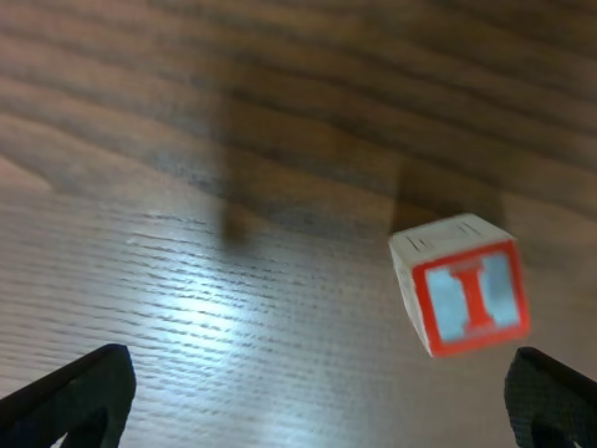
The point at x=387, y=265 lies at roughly 13.9cm from the camera.
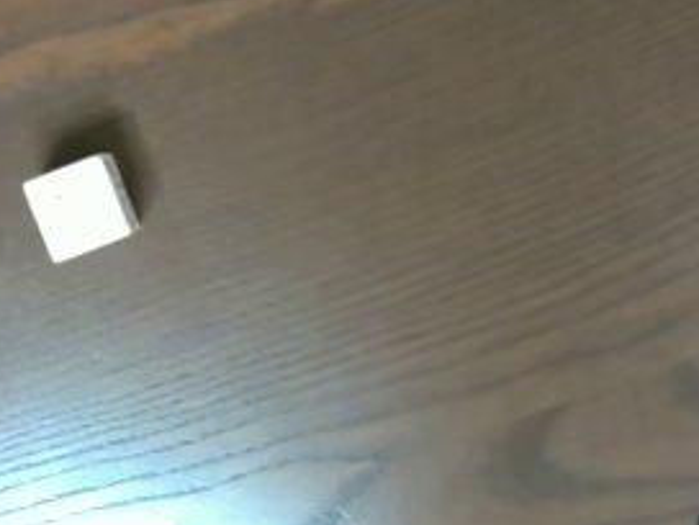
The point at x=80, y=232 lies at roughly 28.7cm from the camera.
